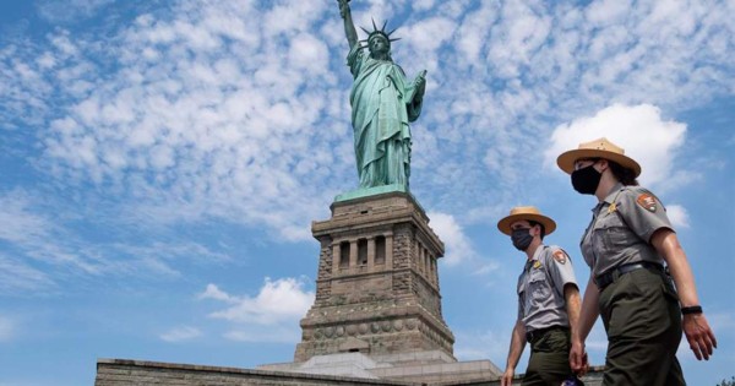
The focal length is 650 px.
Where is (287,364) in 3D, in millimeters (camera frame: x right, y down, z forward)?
(-3355, 7171, 27219)

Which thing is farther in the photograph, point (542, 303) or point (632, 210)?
point (542, 303)

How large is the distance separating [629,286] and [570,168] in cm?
113

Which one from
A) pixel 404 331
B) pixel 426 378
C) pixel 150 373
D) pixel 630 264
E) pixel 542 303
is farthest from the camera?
pixel 404 331

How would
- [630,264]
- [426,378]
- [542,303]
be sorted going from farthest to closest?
[426,378]
[542,303]
[630,264]

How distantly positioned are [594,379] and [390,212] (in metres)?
17.0

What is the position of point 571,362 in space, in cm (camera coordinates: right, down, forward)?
(137, 113, 436)

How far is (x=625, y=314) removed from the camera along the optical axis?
365 cm

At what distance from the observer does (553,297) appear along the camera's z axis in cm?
539

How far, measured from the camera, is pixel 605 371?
369 centimetres

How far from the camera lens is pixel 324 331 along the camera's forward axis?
98.6 feet

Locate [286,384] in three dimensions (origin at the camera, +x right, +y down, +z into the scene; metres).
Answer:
(-2.18, 5.12, 17.44)

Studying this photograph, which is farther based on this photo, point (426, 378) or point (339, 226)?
point (339, 226)

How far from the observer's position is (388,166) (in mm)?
33656

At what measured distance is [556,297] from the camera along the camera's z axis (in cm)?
537

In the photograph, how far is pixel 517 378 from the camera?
16.1m

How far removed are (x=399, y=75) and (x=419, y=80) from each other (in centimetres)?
117

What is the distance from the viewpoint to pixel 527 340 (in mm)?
5578

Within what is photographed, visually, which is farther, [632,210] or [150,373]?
[150,373]

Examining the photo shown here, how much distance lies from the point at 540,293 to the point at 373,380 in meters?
12.6

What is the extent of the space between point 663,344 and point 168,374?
15.2 m

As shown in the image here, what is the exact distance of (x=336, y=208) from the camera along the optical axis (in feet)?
111

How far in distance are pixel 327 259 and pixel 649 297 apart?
1142 inches
